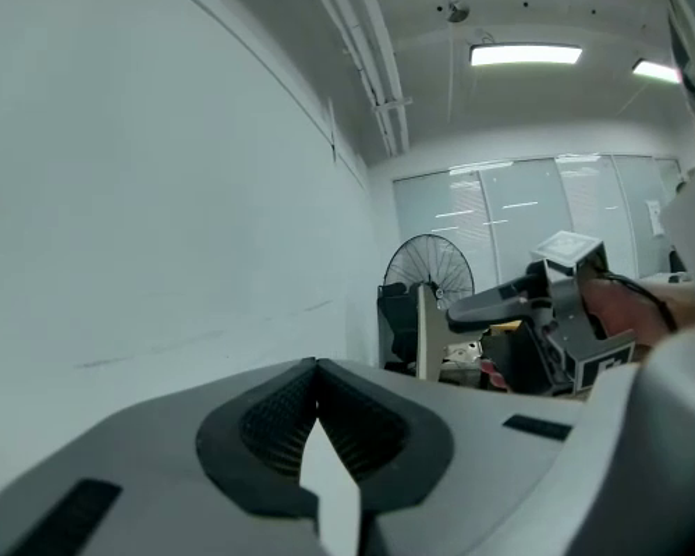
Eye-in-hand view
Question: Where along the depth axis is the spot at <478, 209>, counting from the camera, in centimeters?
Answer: Measured from the camera, the spot at <478, 209> is 203.6 cm away.

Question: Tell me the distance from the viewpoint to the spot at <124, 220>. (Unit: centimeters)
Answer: From where the picture was taken, the spot at <124, 220> is about 22.5 cm away.

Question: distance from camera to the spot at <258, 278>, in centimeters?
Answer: Along the camera's viewing axis, the spot at <258, 278> is 55.2 cm out.

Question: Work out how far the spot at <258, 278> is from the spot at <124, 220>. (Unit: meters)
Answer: The distance of the spot at <258, 278> from the spot at <124, 220> is about 0.359 m.

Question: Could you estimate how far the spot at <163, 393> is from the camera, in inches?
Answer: Relative to the camera, the spot at <163, 393> sits at a depth of 11.0 in.

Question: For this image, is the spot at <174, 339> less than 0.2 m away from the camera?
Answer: No

